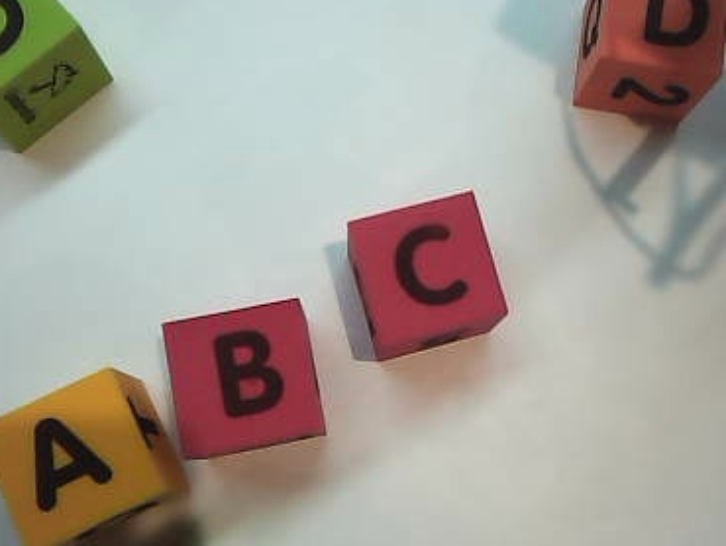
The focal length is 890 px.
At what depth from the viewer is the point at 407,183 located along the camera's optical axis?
1.300 ft

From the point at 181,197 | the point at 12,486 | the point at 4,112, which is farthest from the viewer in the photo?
the point at 181,197

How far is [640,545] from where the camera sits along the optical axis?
36.4cm

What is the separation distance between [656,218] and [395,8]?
0.502 ft

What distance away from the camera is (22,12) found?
0.357 m

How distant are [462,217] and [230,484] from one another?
145mm

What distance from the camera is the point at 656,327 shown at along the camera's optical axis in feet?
1.256

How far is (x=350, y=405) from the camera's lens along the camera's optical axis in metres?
0.376

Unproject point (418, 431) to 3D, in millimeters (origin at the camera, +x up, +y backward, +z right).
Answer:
(-67, -374, 24)

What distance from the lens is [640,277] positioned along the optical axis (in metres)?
0.388

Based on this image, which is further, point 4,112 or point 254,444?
point 4,112

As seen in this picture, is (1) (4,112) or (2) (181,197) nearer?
(1) (4,112)

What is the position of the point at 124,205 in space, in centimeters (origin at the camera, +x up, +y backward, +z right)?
(2.9, -39.4, -10.2)

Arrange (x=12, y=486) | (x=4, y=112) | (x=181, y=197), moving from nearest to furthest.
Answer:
(x=12, y=486) < (x=4, y=112) < (x=181, y=197)

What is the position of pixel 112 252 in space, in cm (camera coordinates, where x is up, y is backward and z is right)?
(0.9, -38.9, -10.6)

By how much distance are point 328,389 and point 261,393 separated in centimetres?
5.3

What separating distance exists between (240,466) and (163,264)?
0.092 m

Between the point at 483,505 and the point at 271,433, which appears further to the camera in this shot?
the point at 483,505

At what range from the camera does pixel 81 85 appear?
1.283 ft

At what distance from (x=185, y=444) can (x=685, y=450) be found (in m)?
0.208

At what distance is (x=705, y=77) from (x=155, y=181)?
23.5cm

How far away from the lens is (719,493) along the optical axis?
1.208ft

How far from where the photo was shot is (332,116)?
40.3 centimetres
